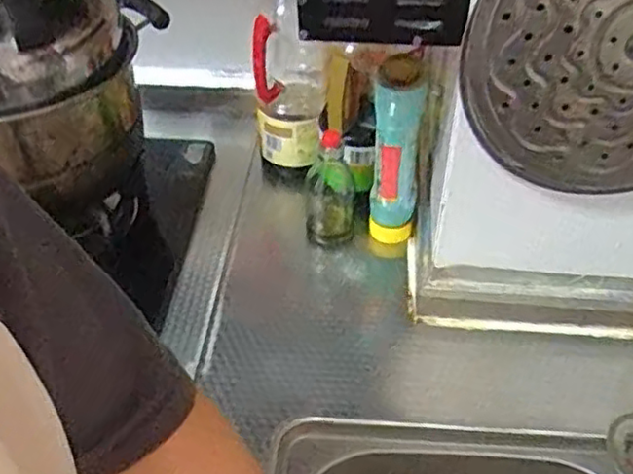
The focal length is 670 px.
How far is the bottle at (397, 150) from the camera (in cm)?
77.8
